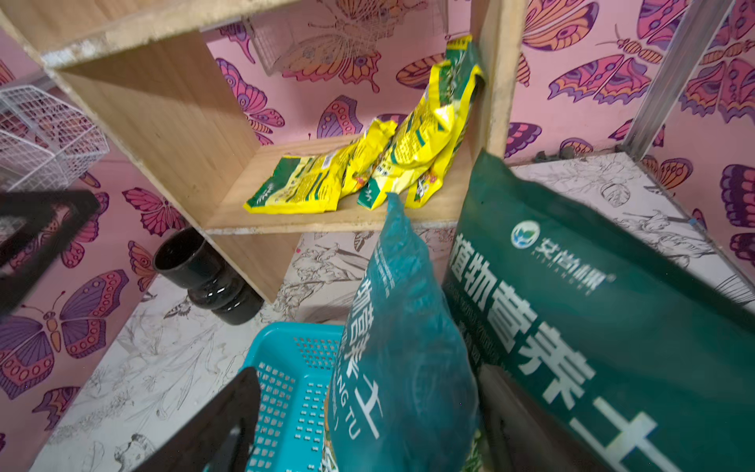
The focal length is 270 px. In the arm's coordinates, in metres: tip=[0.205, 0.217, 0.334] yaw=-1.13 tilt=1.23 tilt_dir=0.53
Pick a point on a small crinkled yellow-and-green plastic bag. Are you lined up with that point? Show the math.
Small crinkled yellow-and-green plastic bag: at (426, 189)
Going straight down, the gripper lands at: (434, 465)
Gap right in the picture ≈ 0.038 m, ignoring height (the point only appears left of the landing spot because of the viewpoint)
Gap up in the picture ≈ 0.214 m
Picture right, in the arm's axes = (cos(yaw), sin(yaw)) = (cos(-1.13), sin(-1.13)) = (0.427, -0.904)
Picture up, in the arm's axes = (-sin(yaw), cos(yaw)) = (0.904, 0.427)
Move = gap right × picture right + gap up × picture up = 0.038 × (0.427, -0.904) + 0.214 × (0.904, 0.427) = (0.210, 0.057) m
New position = tip + move = (0.205, 0.217) + (0.210, 0.057) = (0.415, 0.274) m
Length of the move = √(0.210² + 0.057²) = 0.218 m
Lined up (within 0.02 m)? 0.218 ≥ 0.02, so no
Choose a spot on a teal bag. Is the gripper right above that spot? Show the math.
Teal bag: at (622, 343)
Going straight down, the gripper lands at: (434, 465)
Gap right in the picture ≈ 0.107 m
Gap up in the picture ≈ 0.021 m
Picture right, in the arm's axes = (cos(yaw), sin(yaw)) = (cos(-1.13), sin(-1.13)) = (0.427, -0.904)
Picture up, in the arm's axes = (-sin(yaw), cos(yaw)) = (0.904, 0.427)
Move = gap right × picture right + gap up × picture up = 0.107 × (0.427, -0.904) + 0.021 × (0.904, 0.427) = (0.065, -0.088) m
New position = tip + move = (0.205, 0.217) + (0.065, -0.088) = (0.270, 0.129) m
Length of the move = √(0.065² + (-0.088)²) = 0.109 m
Lined up (within 0.02 m)? 0.109 ≥ 0.02, so no
